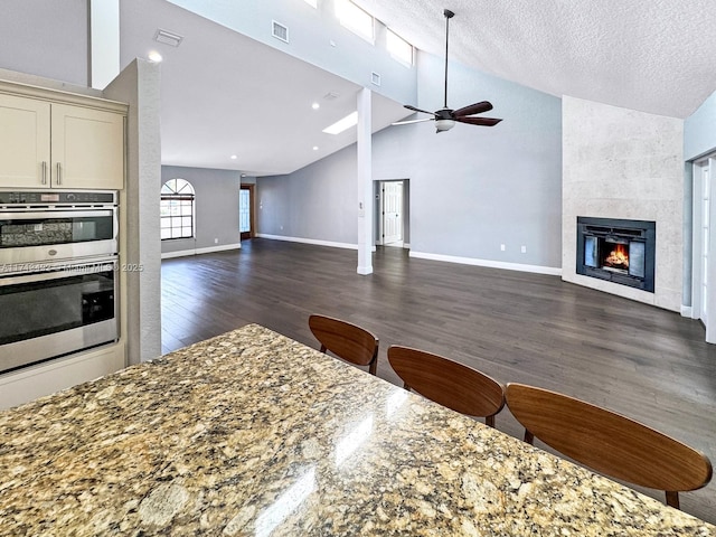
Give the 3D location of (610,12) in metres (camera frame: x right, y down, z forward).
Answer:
(1.79, -1.82, 2.64)

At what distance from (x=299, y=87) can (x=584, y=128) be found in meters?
4.65

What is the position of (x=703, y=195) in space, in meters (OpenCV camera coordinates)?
(3.89, -0.83, 4.19)

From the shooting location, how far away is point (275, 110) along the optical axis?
7027mm

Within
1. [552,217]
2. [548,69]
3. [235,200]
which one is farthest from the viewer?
[235,200]

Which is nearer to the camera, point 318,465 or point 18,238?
point 318,465

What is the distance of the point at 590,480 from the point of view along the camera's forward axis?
0.74 m

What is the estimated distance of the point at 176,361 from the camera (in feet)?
4.16

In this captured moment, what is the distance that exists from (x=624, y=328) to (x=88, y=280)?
16.3ft

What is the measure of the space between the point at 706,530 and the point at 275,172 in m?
12.3

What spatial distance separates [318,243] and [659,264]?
862 centimetres

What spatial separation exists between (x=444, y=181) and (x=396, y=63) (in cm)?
270

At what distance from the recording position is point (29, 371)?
2.15 meters

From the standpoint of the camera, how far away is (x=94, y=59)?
3105mm

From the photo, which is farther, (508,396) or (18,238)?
(18,238)

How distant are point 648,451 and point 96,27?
4.49 metres

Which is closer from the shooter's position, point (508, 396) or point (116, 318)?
point (508, 396)

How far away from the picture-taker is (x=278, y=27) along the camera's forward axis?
5.16 metres

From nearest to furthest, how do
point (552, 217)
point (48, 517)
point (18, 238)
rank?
1. point (48, 517)
2. point (18, 238)
3. point (552, 217)

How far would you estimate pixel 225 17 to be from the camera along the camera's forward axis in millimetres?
4484

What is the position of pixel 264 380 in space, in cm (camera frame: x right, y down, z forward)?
(-28, 34, 113)

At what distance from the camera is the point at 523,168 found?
23.8ft

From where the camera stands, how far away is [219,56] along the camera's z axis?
16.4ft
